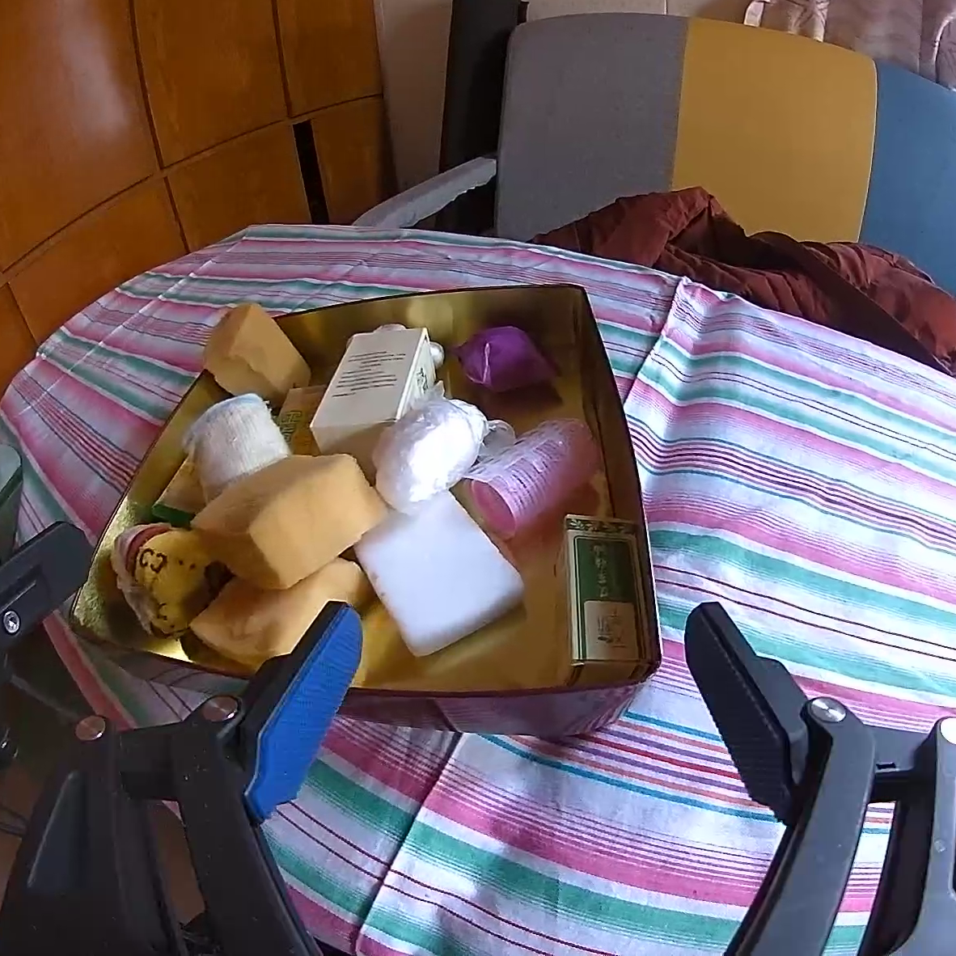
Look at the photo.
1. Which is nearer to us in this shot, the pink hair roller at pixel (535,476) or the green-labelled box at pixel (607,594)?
Depth-wise, of the pink hair roller at pixel (535,476) and the green-labelled box at pixel (607,594), the nearer is the green-labelled box.
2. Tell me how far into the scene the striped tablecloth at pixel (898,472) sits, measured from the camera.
The z-distance from the camera to the striped tablecloth at pixel (898,472) is 11.0 inches.
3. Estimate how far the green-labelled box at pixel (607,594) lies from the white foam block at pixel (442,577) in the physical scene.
The white foam block at pixel (442,577) and the green-labelled box at pixel (607,594) are 2.8 inches apart.
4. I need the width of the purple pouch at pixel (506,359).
A grasp on the purple pouch at pixel (506,359) requires a jaw opening of about 2.1 inches.
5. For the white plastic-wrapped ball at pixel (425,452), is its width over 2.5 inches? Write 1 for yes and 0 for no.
0
